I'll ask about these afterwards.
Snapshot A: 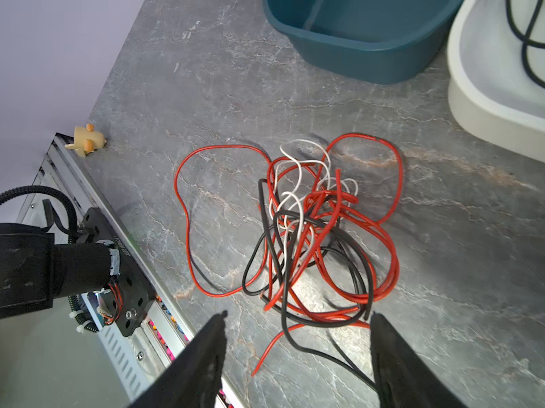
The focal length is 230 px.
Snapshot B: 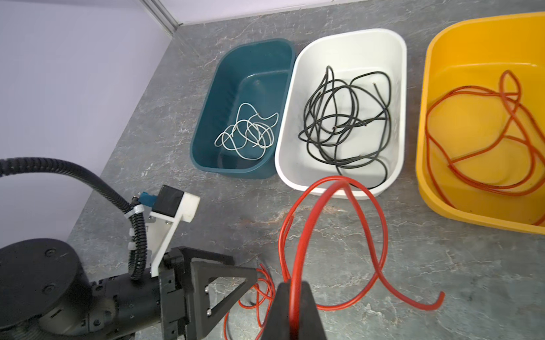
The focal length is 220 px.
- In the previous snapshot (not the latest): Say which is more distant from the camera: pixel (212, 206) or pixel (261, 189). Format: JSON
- {"answer": "pixel (212, 206)"}
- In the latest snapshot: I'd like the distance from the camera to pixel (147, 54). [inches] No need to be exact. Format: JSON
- {"answer_in": 28}
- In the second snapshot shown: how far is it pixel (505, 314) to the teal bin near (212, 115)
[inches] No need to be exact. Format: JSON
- {"answer_in": 19}
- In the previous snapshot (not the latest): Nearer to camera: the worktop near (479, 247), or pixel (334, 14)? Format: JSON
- {"answer": "worktop near (479, 247)"}
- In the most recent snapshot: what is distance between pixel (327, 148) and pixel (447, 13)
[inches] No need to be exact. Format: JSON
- {"answer_in": 12}
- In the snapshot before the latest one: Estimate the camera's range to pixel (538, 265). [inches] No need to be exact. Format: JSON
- {"answer_in": 6}
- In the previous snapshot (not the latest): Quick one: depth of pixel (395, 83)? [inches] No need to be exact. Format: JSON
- {"answer_in": 8}
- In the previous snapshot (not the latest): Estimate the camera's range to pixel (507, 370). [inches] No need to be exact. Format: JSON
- {"answer_in": 6}
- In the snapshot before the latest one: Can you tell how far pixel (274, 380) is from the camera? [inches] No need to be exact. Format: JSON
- {"answer_in": 9}
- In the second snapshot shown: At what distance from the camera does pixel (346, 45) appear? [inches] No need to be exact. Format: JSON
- {"answer_in": 14}
